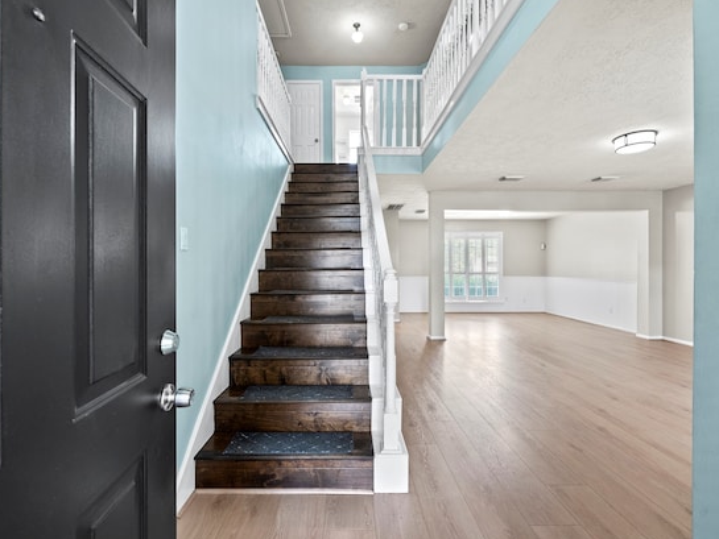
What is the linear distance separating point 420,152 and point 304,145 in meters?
2.46

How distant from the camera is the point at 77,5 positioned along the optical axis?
0.57 meters

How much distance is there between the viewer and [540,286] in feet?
32.6

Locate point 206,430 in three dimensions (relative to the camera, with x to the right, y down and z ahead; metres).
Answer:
(-0.80, 0.84, 2.03)

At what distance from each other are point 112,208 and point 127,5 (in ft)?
1.29

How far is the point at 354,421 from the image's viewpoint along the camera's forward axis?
2.16 meters

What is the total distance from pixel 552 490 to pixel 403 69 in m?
6.47

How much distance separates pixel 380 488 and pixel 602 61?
8.38 ft

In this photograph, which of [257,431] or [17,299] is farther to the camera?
[257,431]

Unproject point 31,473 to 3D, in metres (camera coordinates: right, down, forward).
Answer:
(-0.41, 0.25, 0.48)

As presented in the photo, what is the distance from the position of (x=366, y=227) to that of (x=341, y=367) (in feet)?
5.21

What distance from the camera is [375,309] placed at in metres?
2.77

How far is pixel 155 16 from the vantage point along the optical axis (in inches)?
32.5

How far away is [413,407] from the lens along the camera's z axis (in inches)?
123

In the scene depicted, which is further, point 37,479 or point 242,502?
point 242,502

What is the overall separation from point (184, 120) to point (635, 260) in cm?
765

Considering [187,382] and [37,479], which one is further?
[187,382]

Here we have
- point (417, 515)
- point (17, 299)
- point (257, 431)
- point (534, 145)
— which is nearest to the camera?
point (17, 299)

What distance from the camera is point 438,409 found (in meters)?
3.09

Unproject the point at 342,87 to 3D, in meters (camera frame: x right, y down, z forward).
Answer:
(-0.31, -3.20, 6.84)

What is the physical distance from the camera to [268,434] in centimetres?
212

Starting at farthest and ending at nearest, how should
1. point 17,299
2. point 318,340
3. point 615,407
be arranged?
point 615,407 → point 318,340 → point 17,299

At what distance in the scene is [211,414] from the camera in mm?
2100
